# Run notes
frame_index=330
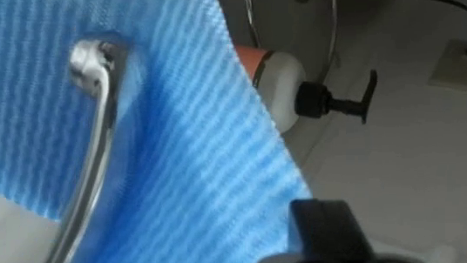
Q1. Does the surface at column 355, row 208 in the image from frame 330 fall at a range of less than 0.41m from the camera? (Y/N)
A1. N.

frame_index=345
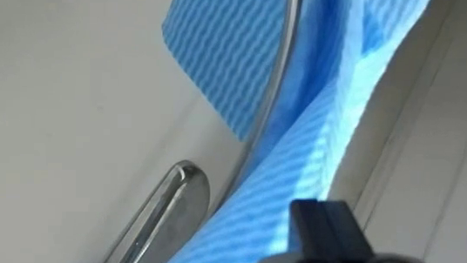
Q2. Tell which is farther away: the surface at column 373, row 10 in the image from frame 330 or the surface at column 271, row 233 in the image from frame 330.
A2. It would be the surface at column 373, row 10 in the image from frame 330.

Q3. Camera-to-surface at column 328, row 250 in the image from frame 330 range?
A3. I'd estimate 0.137m.

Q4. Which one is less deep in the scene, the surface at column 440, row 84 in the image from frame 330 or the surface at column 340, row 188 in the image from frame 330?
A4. It's the surface at column 340, row 188 in the image from frame 330.

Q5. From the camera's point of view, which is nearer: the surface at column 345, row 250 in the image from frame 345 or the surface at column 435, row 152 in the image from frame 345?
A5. Looks like the surface at column 345, row 250 in the image from frame 345.

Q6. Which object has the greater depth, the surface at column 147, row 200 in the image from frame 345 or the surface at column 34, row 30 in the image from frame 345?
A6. I think the surface at column 34, row 30 in the image from frame 345.

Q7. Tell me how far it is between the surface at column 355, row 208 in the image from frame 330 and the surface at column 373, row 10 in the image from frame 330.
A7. Somewhere around 0.404m.

